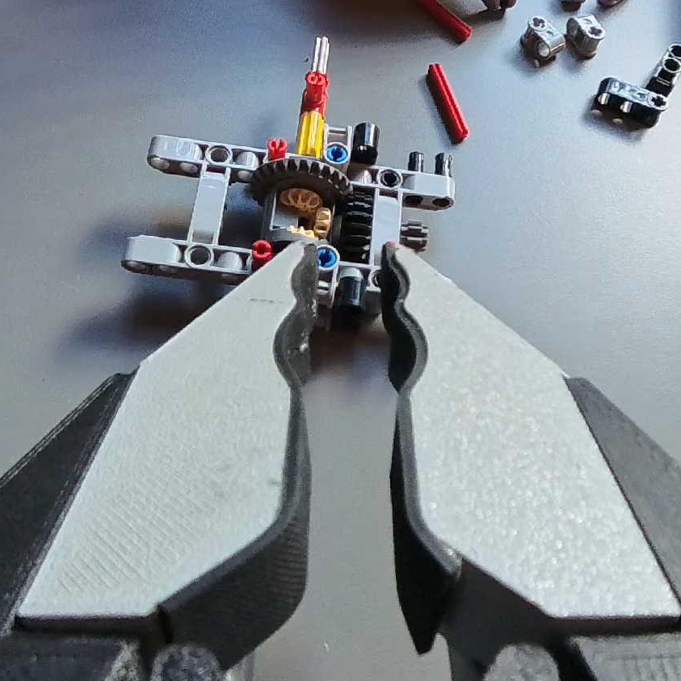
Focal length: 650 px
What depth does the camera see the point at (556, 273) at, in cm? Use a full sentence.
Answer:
The camera sees the point at (556, 273) at a depth of 19.5 centimeters.
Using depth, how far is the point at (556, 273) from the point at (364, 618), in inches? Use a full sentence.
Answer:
Going straight from the point at (556, 273) to the point at (364, 618) covers 4.4 inches.
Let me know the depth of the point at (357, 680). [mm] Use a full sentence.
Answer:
The depth of the point at (357, 680) is 149 millimeters.
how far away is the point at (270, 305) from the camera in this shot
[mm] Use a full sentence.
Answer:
The z-distance from the camera to the point at (270, 305) is 111 millimeters.
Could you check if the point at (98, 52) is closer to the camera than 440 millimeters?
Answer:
Yes.
